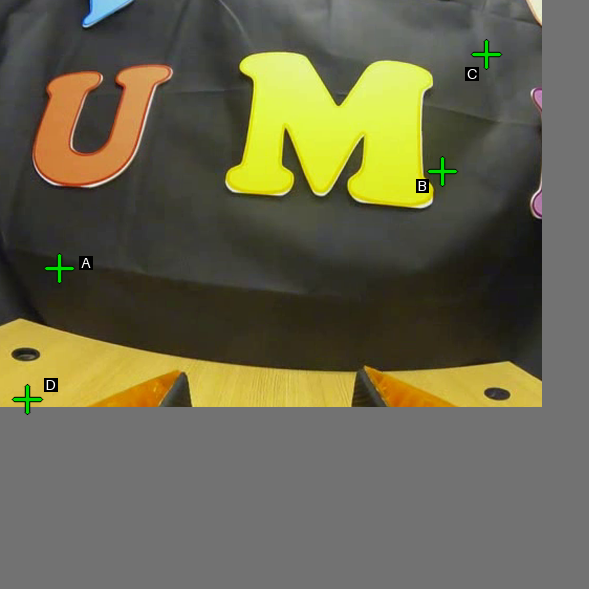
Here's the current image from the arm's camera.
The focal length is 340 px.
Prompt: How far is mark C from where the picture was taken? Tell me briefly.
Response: Roughly 54.1cm from the viewpoint.

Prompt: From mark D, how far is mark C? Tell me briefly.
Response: Just about 104.8cm.

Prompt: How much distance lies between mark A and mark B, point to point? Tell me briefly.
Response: ~70.9cm

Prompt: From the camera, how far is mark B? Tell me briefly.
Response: Maybe 51.0cm.

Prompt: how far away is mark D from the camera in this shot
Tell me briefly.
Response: It's 27.5cm away.

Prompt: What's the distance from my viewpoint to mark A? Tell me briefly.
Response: It's roughly 52.3cm from the lens.

